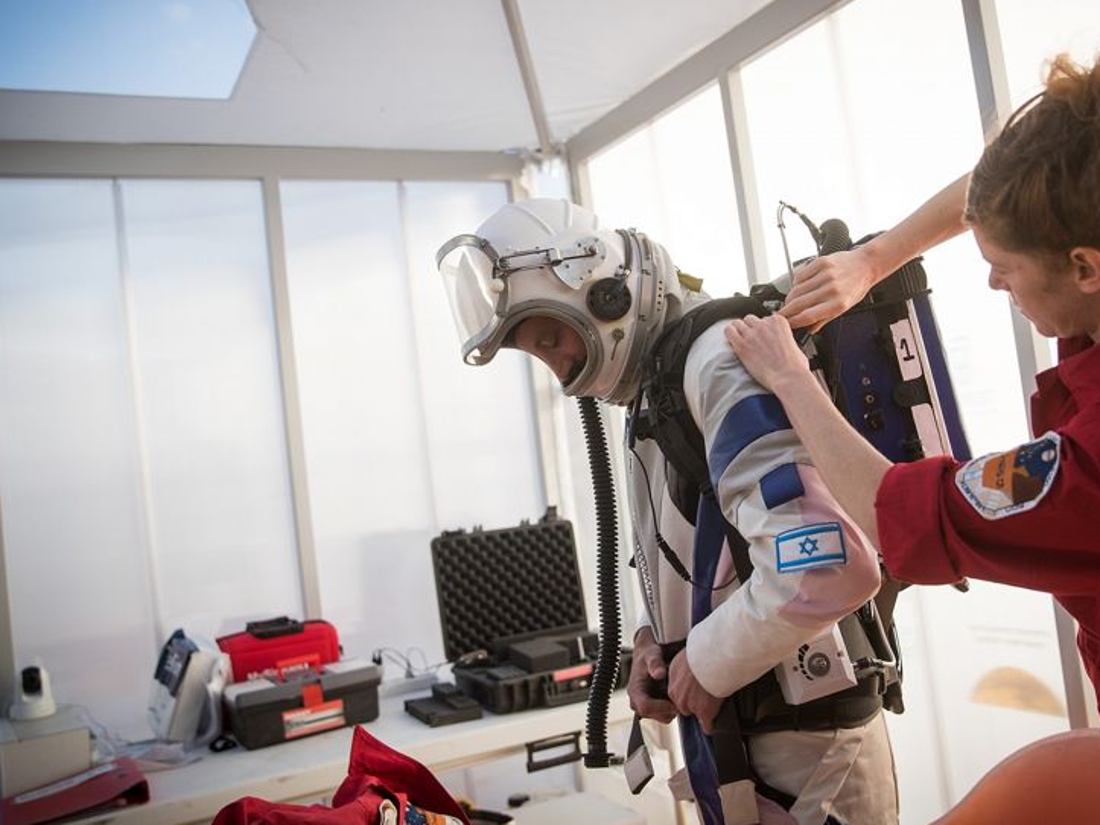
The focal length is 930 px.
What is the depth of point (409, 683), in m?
3.496
